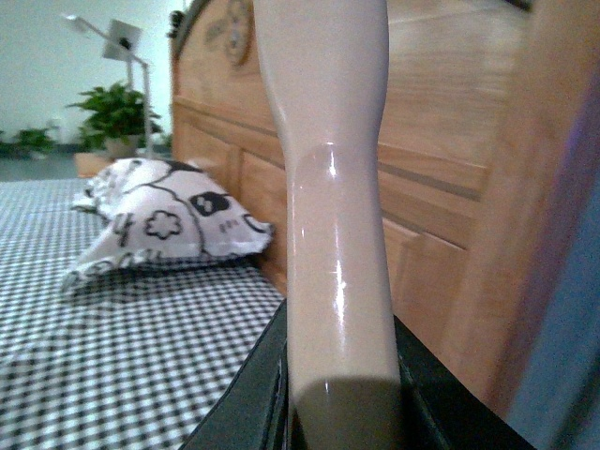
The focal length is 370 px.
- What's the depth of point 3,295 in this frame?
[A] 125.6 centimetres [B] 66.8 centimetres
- [B] 66.8 centimetres
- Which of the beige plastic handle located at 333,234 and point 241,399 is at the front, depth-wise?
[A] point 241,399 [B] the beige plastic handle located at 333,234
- [A] point 241,399
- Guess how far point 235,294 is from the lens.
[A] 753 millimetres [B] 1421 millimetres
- [A] 753 millimetres
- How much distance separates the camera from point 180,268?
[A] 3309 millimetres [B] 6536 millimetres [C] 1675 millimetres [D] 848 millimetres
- [D] 848 millimetres
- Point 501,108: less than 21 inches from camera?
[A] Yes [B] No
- [A] Yes
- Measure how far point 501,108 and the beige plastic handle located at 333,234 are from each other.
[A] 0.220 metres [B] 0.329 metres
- [B] 0.329 metres
